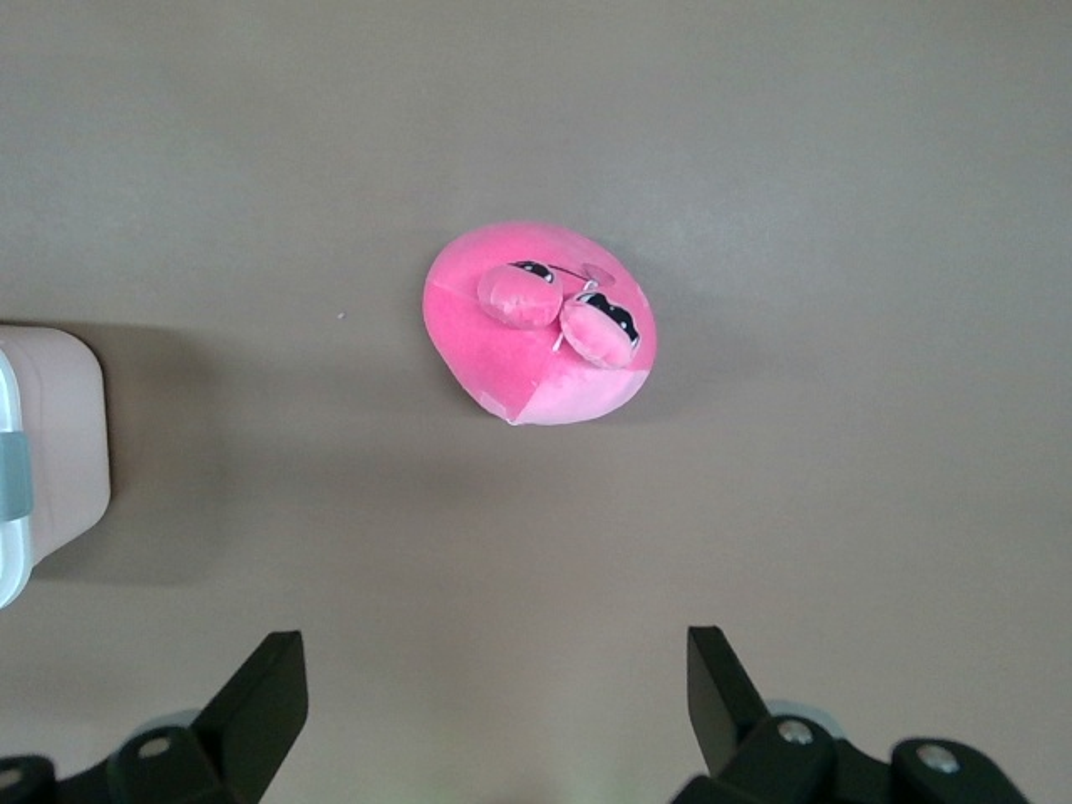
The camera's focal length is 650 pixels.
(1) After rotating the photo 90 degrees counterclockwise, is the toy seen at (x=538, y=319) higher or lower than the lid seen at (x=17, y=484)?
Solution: higher
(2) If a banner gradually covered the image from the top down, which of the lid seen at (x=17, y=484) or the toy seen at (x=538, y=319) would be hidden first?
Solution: the toy
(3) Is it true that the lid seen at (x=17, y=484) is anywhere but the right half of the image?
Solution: yes
